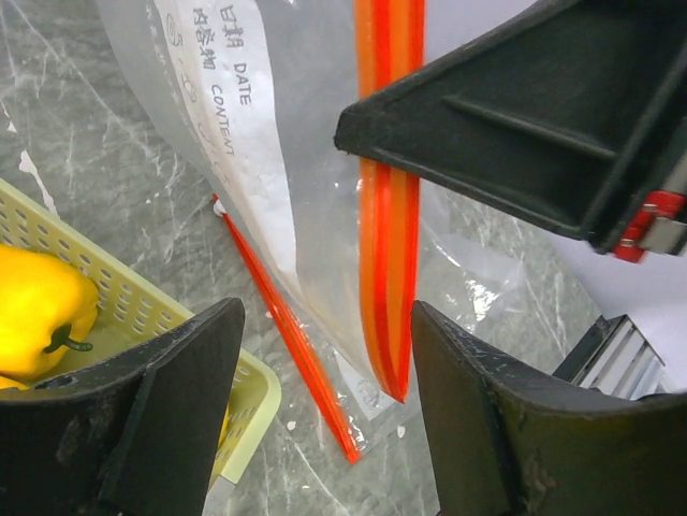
<question>Check whether the surface at <355, 500> lies at a greater depth than the surface at <568, 24>.</question>
<answer>yes</answer>
<question>Estimate the distance that separates the surface at <315, 166> and the surface at <355, 500>. Tell me briefly.</question>
<answer>Best guess: 29.2 cm.</answer>
<question>What's the straight distance from the surface at <568, 24> over to the surface at <195, 289>? Tell me briefly.</question>
<answer>31.4 cm</answer>
<question>Is the surface at <487, 398> at a shallower depth than the surface at <230, 72>?</question>
<answer>yes</answer>
<question>checking depth order, the surface at <195, 289> or the surface at <315, 166> nearer the camera? Tell me briefly.</question>
<answer>The surface at <315, 166> is closest.</answer>
<question>how far apart the surface at <487, 398> and the surface at <371, 254>
Tell me briefly.</question>
<answer>It's about 7.9 cm.</answer>
<question>What's the distance from my viewpoint to the surface at <371, 254>? Tell me briefly.</question>
<answer>Approximately 14.6 cm.</answer>
